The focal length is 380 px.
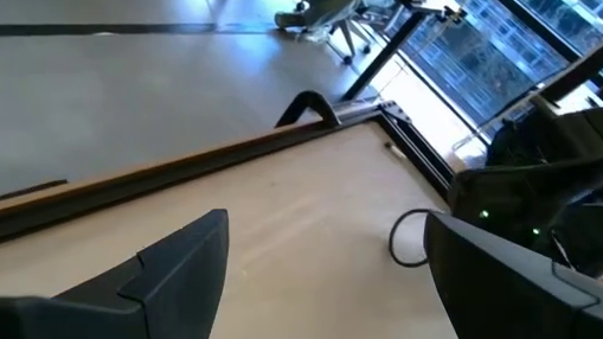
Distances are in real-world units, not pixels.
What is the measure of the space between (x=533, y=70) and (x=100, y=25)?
287.2 cm

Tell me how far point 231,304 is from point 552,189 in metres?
0.350

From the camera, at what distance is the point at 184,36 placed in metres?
2.022

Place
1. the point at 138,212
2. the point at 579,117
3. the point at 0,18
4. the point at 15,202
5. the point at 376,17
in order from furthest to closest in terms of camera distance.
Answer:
the point at 376,17 → the point at 0,18 → the point at 579,117 → the point at 138,212 → the point at 15,202

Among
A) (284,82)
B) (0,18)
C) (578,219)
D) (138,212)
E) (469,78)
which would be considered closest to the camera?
(138,212)

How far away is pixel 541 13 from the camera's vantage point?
2.747 m

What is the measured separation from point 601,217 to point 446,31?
2.901 m

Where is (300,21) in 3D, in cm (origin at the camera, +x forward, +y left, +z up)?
(257.5, 1.2, 99.7)

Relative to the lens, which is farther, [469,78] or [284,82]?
[469,78]

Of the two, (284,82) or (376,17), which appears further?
(376,17)

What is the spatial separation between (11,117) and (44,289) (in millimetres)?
1259

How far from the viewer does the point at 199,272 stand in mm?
83

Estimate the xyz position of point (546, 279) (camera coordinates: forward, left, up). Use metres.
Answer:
(0.068, -0.042, -0.019)

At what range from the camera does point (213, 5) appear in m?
2.379

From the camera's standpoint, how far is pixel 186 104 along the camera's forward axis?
171.5 cm

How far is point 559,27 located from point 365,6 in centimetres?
140.8

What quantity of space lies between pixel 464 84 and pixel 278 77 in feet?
5.566

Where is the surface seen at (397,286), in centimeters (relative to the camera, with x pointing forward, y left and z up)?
(49.4, -12.0, -14.7)

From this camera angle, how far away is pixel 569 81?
900mm

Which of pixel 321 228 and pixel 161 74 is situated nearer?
pixel 321 228

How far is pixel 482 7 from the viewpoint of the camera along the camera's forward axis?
292.0 cm

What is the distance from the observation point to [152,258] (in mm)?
73

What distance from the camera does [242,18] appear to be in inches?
97.05
